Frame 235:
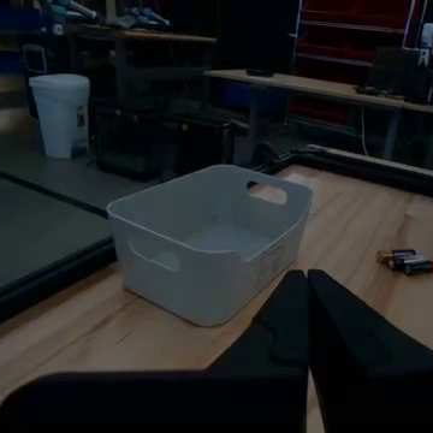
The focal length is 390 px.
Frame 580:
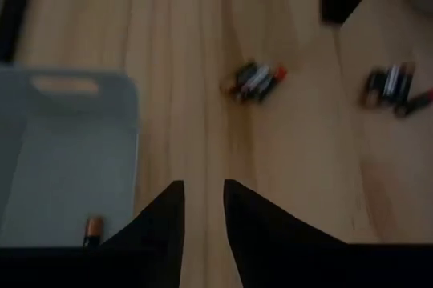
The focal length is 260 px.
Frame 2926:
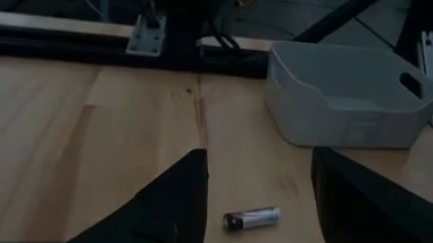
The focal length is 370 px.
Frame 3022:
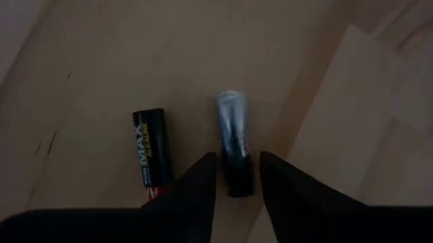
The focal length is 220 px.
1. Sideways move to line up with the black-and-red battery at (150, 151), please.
About 40 millimeters left.
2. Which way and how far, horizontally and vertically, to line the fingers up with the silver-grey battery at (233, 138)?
3 millimeters left and 13 millimeters up, roughly.
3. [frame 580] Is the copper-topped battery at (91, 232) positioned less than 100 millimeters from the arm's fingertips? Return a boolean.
False
